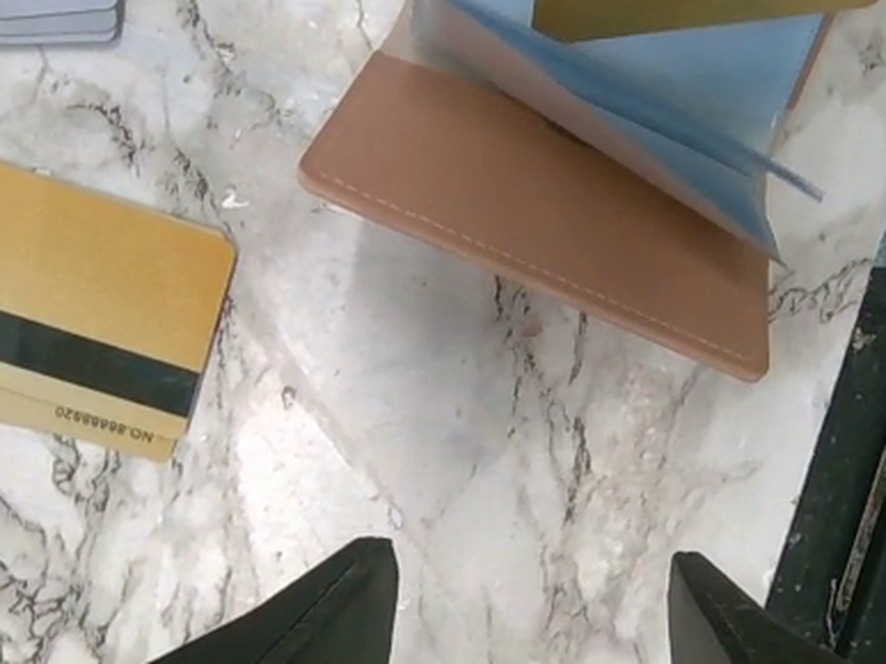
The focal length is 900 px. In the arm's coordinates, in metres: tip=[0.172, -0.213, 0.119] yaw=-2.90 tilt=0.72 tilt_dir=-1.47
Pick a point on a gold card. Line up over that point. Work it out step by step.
Gold card: pixel (30, 285)
Spot straight below the gripper: (493, 468)
Offset right in the image ≈ -0.116 m
Offset up in the image ≈ 0.051 m
Image right, in the arm's axes = (cos(yaw), sin(yaw)) = (cos(-2.90), sin(-2.90)) = (-0.971, -0.239)
Image up, in the arm's axes = (-sin(yaw), cos(yaw)) = (0.239, -0.971)
Move = offset right × image right + offset up × image up = -0.116 × (-0.971, -0.239) + 0.051 × (0.239, -0.971) = (0.125, -0.022) m
Target = tip + move = (0.172, -0.213) + (0.125, -0.022) = (0.297, -0.235) m
Distance to move = √(0.125² + (-0.022)²) = 0.127 m
Lined up already (within 0.02 m)? 0.127 ≥ 0.02, so no
